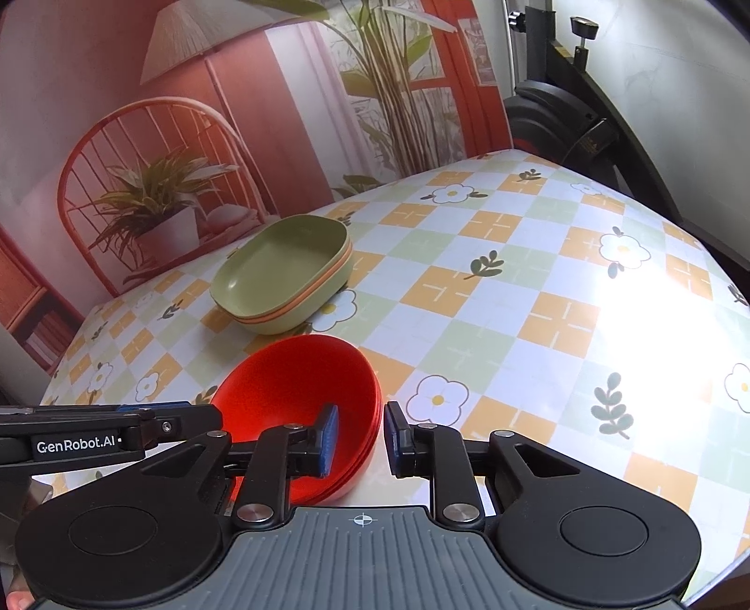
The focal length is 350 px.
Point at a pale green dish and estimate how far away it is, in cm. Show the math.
Location: (293, 253)
Edges: (219, 306), (339, 221)
Size in pixels = √((339 − 219)² + (306 − 221)²) = 147 px
Real size ≈ 15.8 cm
Distance from the camera = focal length × real size / size in pixels = 350 × 15.8 / 147 = 37.6 cm
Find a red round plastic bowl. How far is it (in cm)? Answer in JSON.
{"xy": [285, 384], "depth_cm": 20.7}
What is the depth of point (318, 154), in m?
0.60
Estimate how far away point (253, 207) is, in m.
0.64
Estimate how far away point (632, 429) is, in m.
0.17
